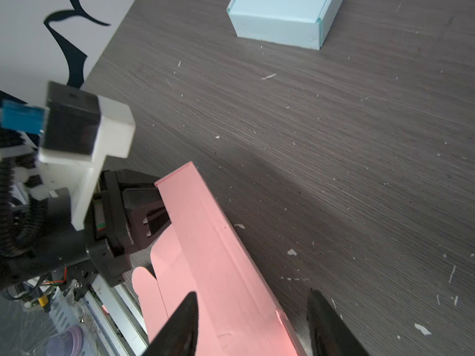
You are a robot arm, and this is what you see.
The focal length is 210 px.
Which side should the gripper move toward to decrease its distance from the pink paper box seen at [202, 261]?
left
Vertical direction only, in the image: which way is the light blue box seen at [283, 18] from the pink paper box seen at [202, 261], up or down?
up
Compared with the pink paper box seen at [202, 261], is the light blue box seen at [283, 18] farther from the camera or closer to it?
farther
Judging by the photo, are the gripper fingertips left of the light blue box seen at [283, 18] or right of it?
left
